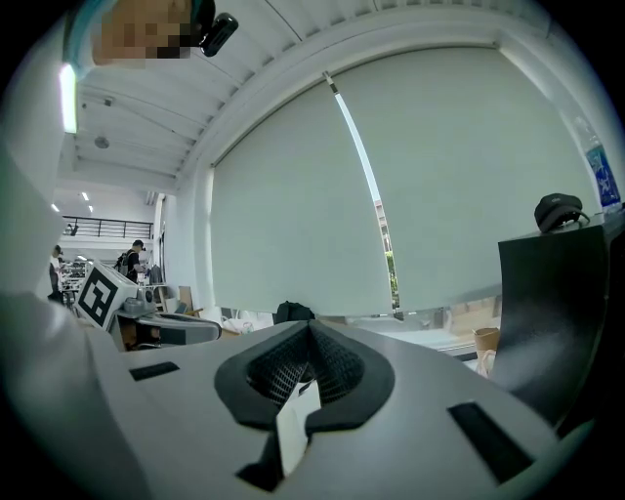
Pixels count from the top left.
Query: Given the spot at pixel [198, 221] and the spot at pixel [315, 268], return the one farther from the camera.
Result: spot at pixel [198, 221]
Query: Of the spot at pixel [268, 173] and the spot at pixel [382, 181], which one is farther from the camera?
Result: spot at pixel [268, 173]
Query: Let me check the distance from the spot at pixel [408, 225] to the spot at pixel [270, 221]. Use cm. No need to be exact. Just the number.
Result: 89
Query: What distance is the spot at pixel [270, 221] from the camera at? Use cm. No need to be exact. Just the number.
Result: 107
Query: What is the depth value of the spot at pixel [226, 320]? Use cm. No need to be exact. Just the number.
Result: 116
